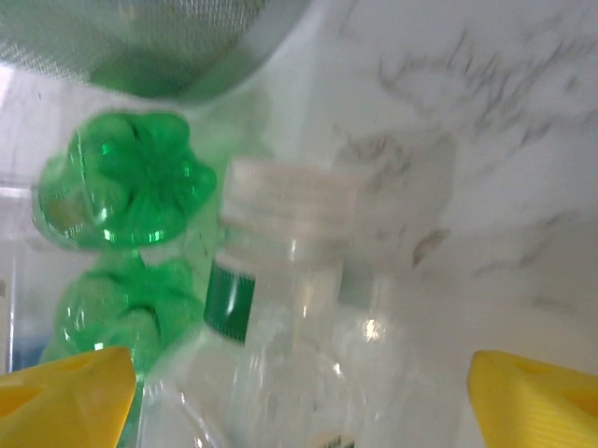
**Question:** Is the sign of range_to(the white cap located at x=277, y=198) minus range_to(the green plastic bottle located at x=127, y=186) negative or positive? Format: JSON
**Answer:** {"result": "negative"}

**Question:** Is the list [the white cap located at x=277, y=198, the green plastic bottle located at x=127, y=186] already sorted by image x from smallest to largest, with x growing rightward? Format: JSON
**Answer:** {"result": "no"}

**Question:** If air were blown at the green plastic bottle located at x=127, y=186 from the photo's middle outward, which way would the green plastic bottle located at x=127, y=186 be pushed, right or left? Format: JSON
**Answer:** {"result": "left"}

